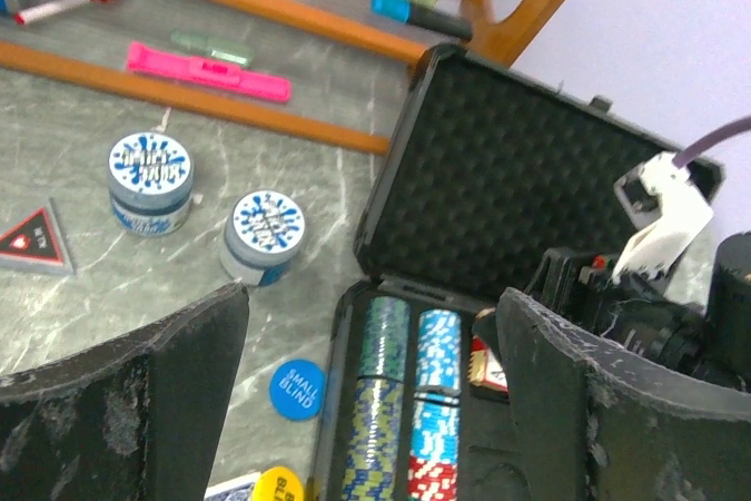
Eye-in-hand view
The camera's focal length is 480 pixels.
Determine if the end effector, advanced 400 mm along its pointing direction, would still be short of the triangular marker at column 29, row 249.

No

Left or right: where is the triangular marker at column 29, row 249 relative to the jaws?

Left

